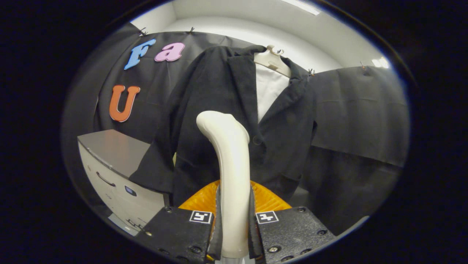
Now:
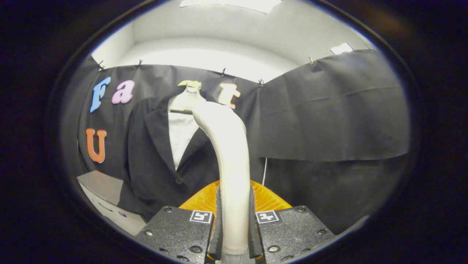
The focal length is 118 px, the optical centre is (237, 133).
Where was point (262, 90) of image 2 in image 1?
[313, 79]
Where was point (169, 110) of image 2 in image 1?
[255, 62]
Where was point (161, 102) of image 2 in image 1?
[249, 50]
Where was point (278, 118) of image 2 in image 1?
[328, 108]
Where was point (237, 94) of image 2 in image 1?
hidden
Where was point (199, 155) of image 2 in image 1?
[288, 112]
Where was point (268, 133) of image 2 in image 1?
[315, 121]
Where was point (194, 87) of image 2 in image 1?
[276, 52]
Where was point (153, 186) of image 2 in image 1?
hidden
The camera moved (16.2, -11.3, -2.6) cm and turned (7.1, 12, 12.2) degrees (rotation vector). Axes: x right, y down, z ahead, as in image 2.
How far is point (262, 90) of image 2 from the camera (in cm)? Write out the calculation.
Match in image 1: (313, 79)
Lens distortion: too large to triangulate
Depth by eye ≈ 98.3 cm
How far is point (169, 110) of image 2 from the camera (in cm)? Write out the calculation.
Match in image 1: (255, 62)
Lens distortion: too large to triangulate
Depth by eye ≈ 32.9 cm
